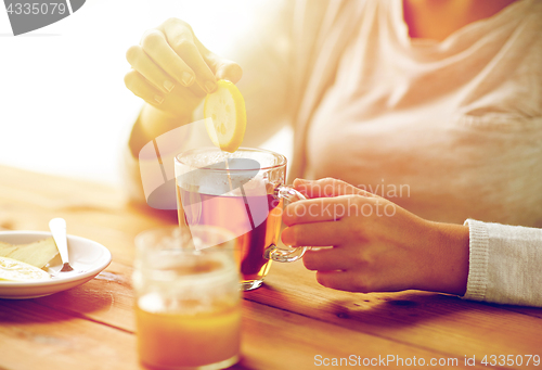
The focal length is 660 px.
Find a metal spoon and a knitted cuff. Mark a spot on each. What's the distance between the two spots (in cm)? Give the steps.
Metal spoon: pixel (61, 241), depth ≈ 50.6 cm
Knitted cuff: pixel (477, 260), depth ≈ 49.0 cm
Gap in the image plane ≈ 31.5 cm
Depth gap = 50.6 - 49.0 = 1.6 cm
Distance = √(gap in the image plane² + depth gap²) = √(31.5² + 1.6²) = 31.5 cm
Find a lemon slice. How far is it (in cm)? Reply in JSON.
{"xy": [226, 116], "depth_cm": 51.2}
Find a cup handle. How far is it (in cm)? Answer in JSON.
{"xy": [273, 247], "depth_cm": 49.7}
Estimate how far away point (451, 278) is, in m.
0.493
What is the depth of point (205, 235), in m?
0.428
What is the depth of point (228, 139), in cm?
51.0
